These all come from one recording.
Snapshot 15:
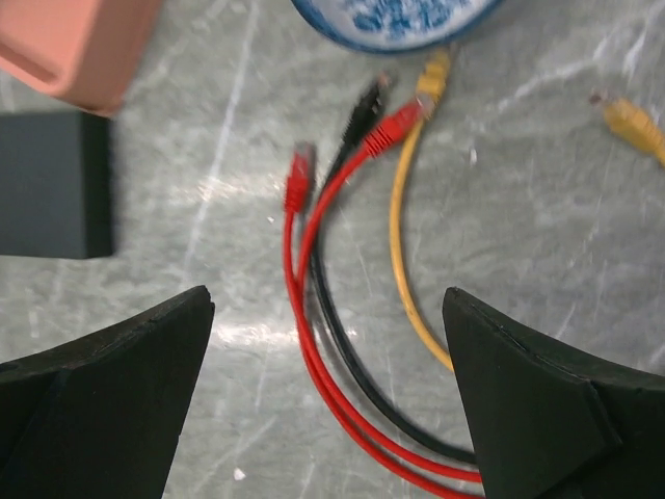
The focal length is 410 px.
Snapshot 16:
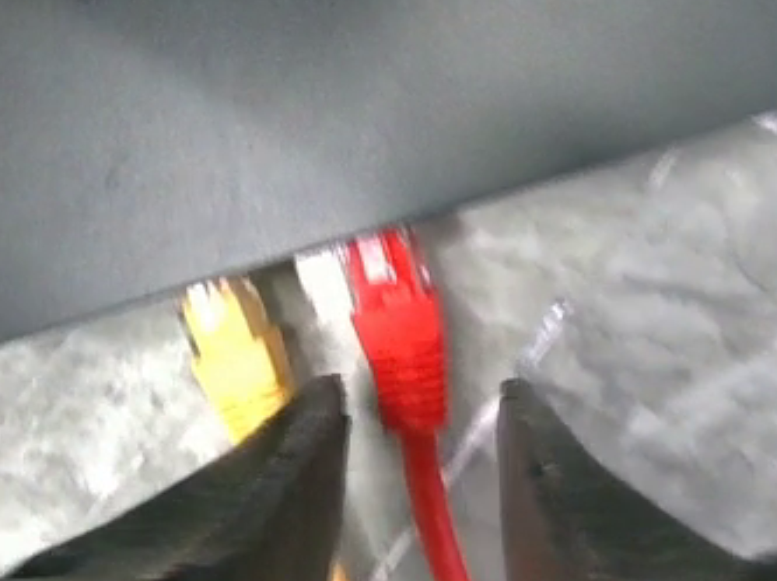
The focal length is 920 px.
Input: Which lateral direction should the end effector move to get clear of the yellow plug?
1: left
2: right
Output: 2
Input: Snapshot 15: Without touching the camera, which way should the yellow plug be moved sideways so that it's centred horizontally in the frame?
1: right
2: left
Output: 2
